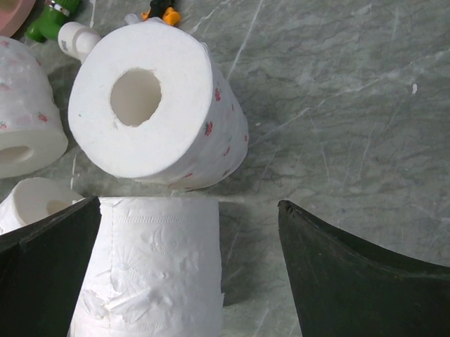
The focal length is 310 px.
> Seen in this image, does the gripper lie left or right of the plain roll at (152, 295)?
Right
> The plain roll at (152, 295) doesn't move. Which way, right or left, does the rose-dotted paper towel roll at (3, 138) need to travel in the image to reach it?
Right
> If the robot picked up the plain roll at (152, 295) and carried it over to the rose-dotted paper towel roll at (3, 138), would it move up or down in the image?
Up
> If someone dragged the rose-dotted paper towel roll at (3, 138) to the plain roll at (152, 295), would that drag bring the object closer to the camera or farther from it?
Closer
